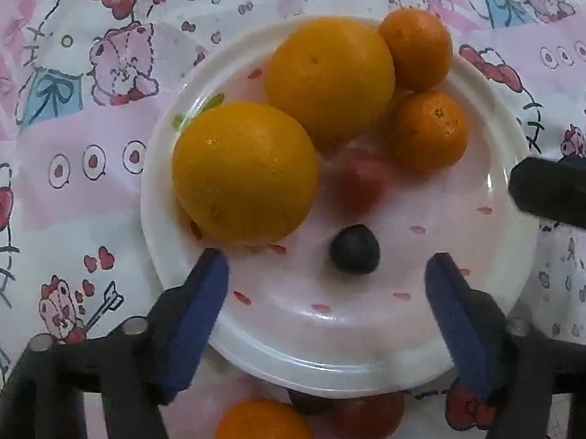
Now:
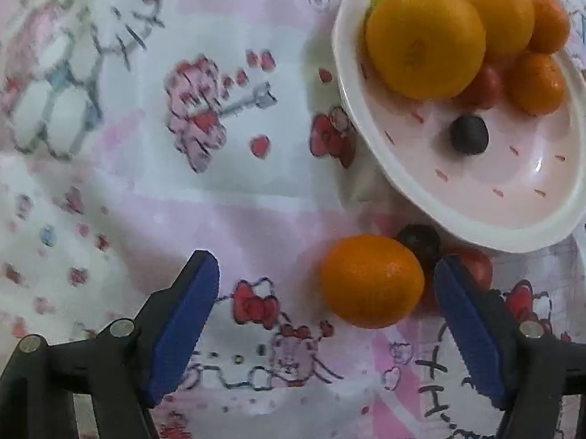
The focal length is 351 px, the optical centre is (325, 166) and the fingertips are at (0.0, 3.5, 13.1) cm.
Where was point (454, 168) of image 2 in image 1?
[341, 293]
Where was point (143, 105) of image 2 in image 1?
[32, 334]
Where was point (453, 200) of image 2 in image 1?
[339, 337]
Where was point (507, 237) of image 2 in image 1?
[412, 362]
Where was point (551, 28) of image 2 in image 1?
[421, 60]
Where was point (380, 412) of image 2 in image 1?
out of view
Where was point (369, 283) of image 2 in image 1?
out of view
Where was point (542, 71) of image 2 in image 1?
[422, 124]
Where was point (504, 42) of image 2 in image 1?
[350, 117]
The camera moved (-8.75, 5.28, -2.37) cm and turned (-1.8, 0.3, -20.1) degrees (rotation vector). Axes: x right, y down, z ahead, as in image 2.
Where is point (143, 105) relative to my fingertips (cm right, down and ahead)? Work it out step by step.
In image 1: (32, 334)
Lens distortion: too large to triangulate
Depth by eye ≈ 13.9 cm
Right of the camera ≈ -8.1 cm
Down from the camera ≈ -2.7 cm
From the fingertips = (right, down, depth) - fingertips = (-8.1, -2.7, 13.9) - (0.0, 3.5, 13.1) = (-8.1, -6.2, 0.8) cm
Between the fingers? no
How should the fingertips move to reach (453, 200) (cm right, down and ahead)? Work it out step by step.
In image 1: (339, 337)
Lens distortion: noticeable, but triangulation still works here
Corrected for the turn = (339, 337) rotated by (1.8, -0.3, 20.1) degrees = (280, 318)
Shift in x = 280 - 453 = -173 px
Pixels from centre = 280 - 325 = -45 px
Depth = (focal length · move right - pixels from centre · move ahead) / shift = (351 · (-8.75) - (-45) · (-2.37)) / (-173) = (-3071.25 - 106.65) / (-173) = -3177.9 / (-173) = 18.4 cm
Right of the camera ≈ 7.1 cm
Down from the camera ≈ 1.9 cm
From the fingertips = (right, down, depth) - fingertips = (7.1, 1.9, 18.4) - (0.0, 3.5, 13.1) = (7.1, -1.6, 5.3) cm
Between the fingers? no
